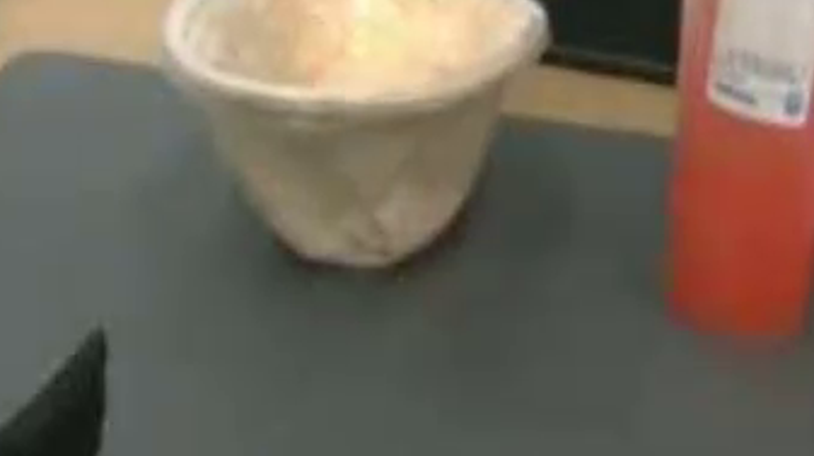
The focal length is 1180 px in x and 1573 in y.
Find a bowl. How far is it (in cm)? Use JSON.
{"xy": [336, 143], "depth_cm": 41.8}
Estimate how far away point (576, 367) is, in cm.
42.9
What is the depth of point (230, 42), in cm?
50.4
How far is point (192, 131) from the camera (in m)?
0.576
